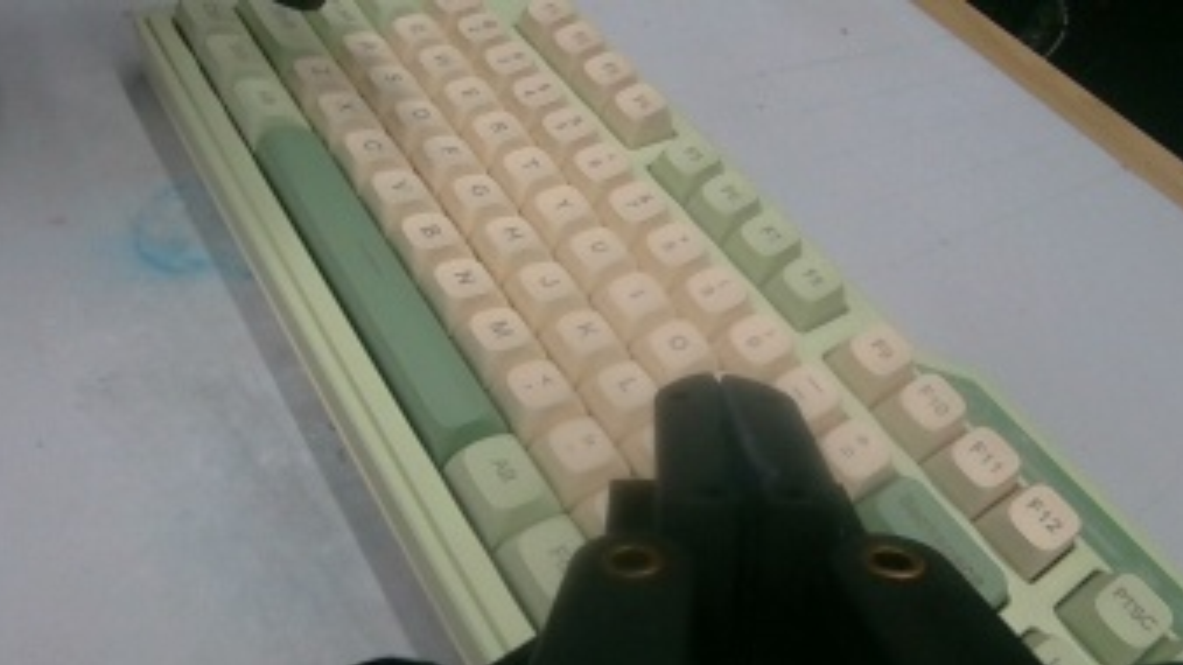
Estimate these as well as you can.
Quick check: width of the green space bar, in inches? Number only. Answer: 0.7
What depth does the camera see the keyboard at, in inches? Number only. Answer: 8.0
